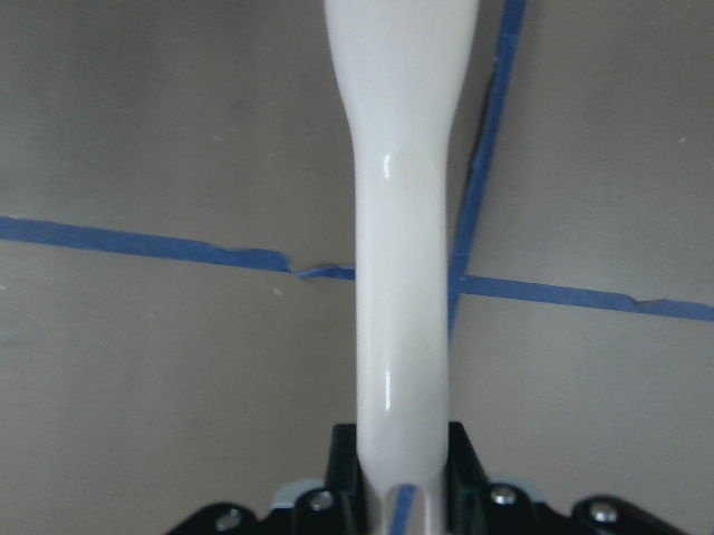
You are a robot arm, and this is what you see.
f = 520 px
[INFO] farther of the point at column 330, row 421 and the point at column 186, row 177: point at column 330, row 421
[INFO] front-most of the point at column 204, row 459, the point at column 58, row 220: point at column 58, row 220
[INFO] the point at column 75, row 441 depth from viewpoint (centimetres): 25.2
[INFO] the point at column 552, row 58 camera range (centimetres): 23.5
[INFO] viewer distance to the point at column 308, row 309 (centimetres): 25.3
[INFO] est. distance the point at column 58, row 220 to the point at column 552, row 58 (centimetres): 23.0
[INFO] est. distance the point at column 204, row 459 to the point at column 330, row 421 (centimetres): 6.8
